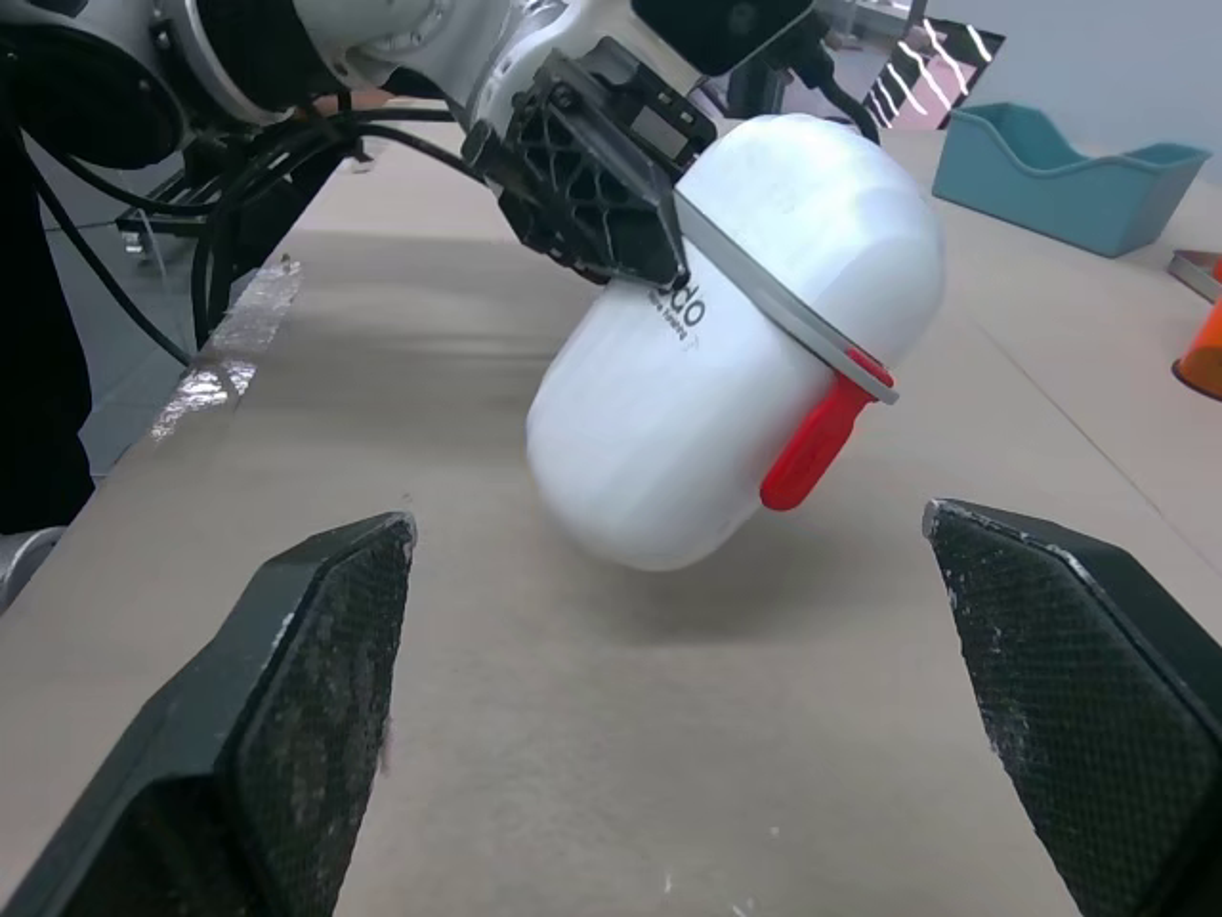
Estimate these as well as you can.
Along the viewing direction, how far away is the white lid @ (829, 214)? Reply in plain English.
The white lid @ (829, 214) is at a depth of 5.8 in.
Find the depth of the red latch @ (825, 430). Reply in plain English.
Along the camera's viewing axis, the red latch @ (825, 430) is 6.0 in out.
From the image, estimate how long the white lid @ (829, 214) really is. Reply in plain English.
The longest side of the white lid @ (829, 214) is approximately 2.3 in.
